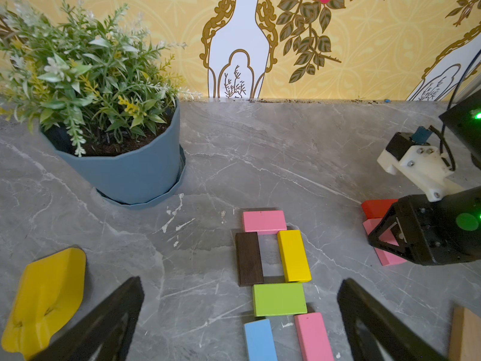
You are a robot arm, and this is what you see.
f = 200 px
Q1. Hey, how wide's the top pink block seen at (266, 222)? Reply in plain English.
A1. The top pink block seen at (266, 222) is approximately 1.2 in in width.

